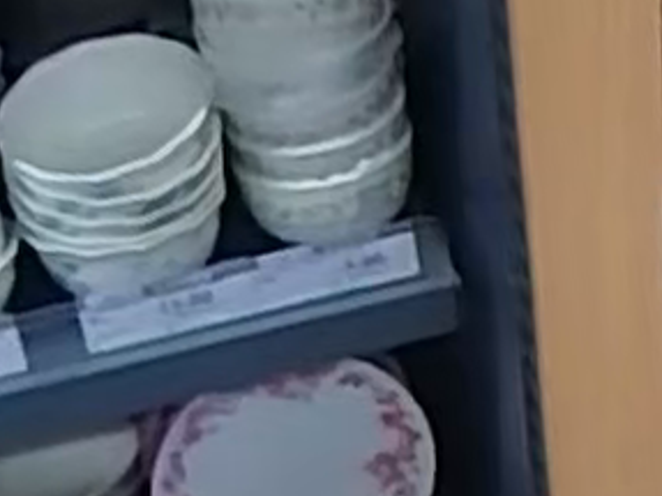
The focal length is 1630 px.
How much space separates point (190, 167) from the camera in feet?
3.31

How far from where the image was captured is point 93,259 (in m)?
1.02

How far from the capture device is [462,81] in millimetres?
1229

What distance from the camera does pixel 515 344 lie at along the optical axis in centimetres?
104.3

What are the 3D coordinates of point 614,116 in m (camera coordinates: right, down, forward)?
(0.186, -0.087, 1.064)

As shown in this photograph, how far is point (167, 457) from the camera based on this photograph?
120.8 cm

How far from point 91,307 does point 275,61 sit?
0.19 metres

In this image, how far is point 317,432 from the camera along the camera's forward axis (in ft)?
4.09

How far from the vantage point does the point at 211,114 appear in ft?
3.35

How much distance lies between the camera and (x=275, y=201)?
1.06 meters

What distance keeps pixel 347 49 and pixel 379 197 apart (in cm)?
12.2

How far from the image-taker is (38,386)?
1.04m

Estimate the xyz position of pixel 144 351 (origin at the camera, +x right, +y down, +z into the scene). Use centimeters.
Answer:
(-11.4, 6.4, 104.1)

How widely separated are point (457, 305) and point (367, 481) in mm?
258

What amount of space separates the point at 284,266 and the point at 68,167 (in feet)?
0.49

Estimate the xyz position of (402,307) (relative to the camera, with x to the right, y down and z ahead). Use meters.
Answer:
(0.046, 0.038, 1.054)

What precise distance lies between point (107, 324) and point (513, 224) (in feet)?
0.84

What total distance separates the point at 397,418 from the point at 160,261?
0.29m
